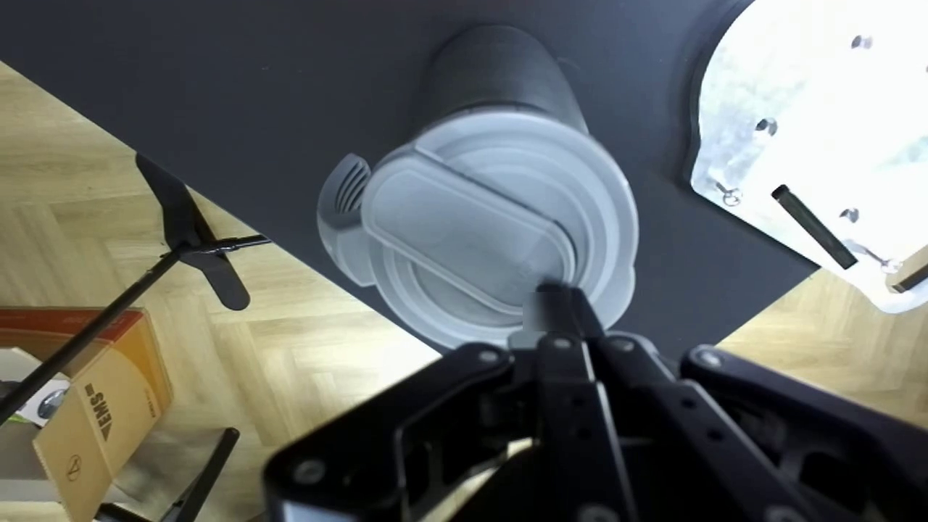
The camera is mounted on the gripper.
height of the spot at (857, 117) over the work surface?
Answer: ~19 mm
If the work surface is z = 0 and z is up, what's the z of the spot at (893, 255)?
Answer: ~20 mm
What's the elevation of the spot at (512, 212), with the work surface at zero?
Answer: ~237 mm
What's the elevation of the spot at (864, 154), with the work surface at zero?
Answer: ~19 mm
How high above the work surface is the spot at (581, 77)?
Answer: ~0 mm
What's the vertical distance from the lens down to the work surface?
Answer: ~388 mm
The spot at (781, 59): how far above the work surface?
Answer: ~18 mm
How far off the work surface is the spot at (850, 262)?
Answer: ~20 mm
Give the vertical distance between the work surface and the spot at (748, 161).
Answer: ~19 mm
